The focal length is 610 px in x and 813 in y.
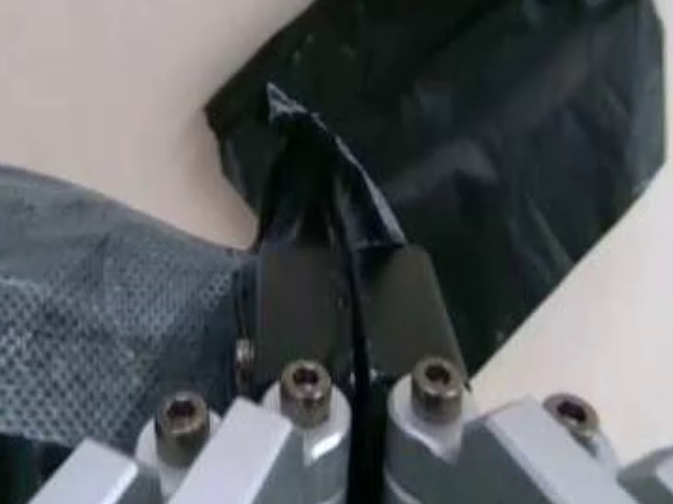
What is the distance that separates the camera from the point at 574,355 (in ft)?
2.48

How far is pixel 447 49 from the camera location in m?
0.54

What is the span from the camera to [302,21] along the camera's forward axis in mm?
529

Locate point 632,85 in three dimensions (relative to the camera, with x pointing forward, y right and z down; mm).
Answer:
(560, 260, -111)

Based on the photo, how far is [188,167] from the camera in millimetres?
594

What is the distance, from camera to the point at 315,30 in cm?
52.9

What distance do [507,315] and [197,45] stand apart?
345 mm

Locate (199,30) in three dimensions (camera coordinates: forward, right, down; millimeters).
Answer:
(542, -125, -151)

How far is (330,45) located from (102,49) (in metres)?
0.21

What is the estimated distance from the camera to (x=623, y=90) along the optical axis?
0.56m

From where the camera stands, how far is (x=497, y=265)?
585 millimetres

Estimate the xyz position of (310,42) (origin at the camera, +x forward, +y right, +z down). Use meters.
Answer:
(0.532, -0.023, -0.138)

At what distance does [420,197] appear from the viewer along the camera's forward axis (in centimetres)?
57.2

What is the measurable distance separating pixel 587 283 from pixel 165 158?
0.48 meters

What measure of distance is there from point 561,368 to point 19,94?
64.1cm

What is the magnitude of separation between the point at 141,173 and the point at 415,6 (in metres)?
0.29

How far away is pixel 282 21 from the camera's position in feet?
1.80

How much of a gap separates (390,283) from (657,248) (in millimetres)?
682
